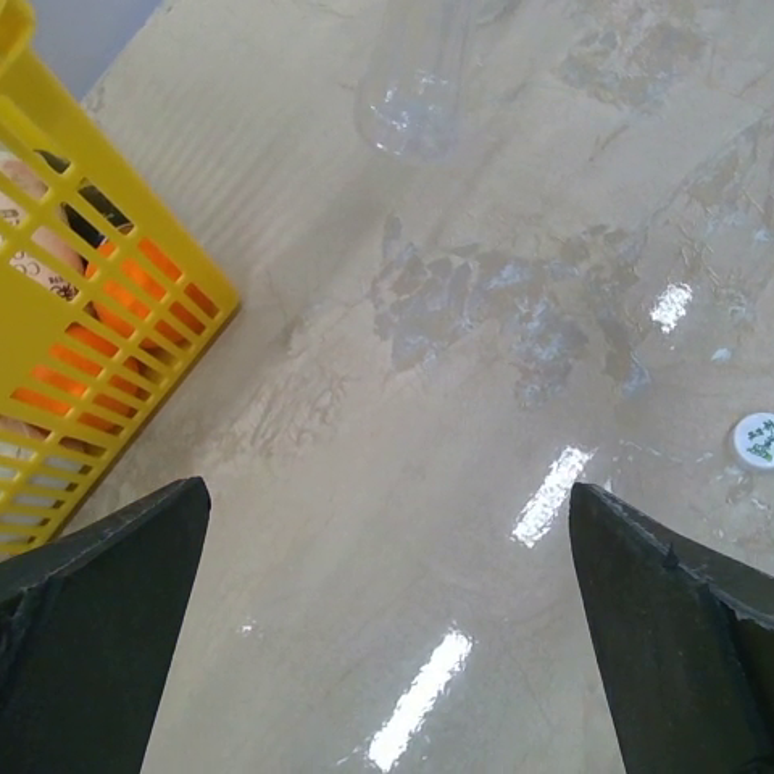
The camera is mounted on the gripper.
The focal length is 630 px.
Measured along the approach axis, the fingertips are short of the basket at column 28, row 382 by 0.15 meters.
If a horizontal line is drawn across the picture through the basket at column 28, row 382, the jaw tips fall below it.
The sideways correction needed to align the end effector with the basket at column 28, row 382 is 0.20 meters to the left.
